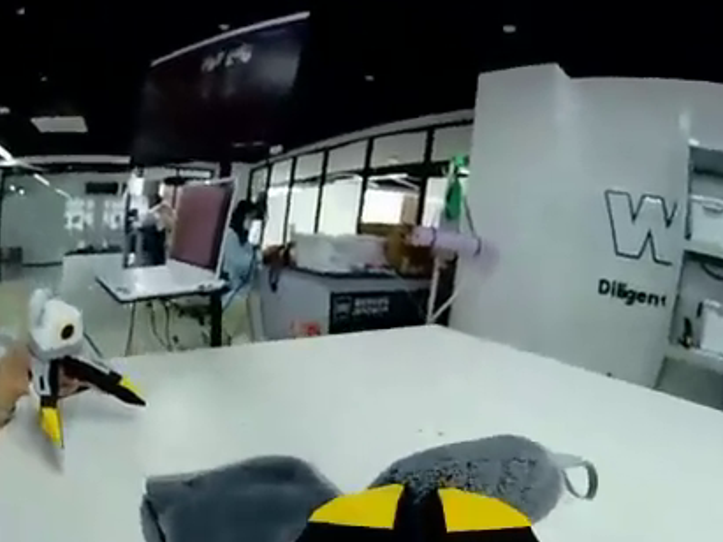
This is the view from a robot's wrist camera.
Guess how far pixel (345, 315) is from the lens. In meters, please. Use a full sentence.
From the viewpoint of this photo, pixel (345, 315) is 2.440 m away.
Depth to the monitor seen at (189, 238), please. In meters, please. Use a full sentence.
From where the picture was taken, the monitor seen at (189, 238) is about 0.932 m away.
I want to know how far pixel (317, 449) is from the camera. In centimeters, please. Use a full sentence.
Relative to the camera, pixel (317, 449) sits at a depth of 41.9 cm.
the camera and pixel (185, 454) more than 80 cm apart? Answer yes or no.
no
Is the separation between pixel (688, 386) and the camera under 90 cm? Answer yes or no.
no
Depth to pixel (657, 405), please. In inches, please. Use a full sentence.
Seen from the camera, pixel (657, 405) lies at a depth of 22.8 in.
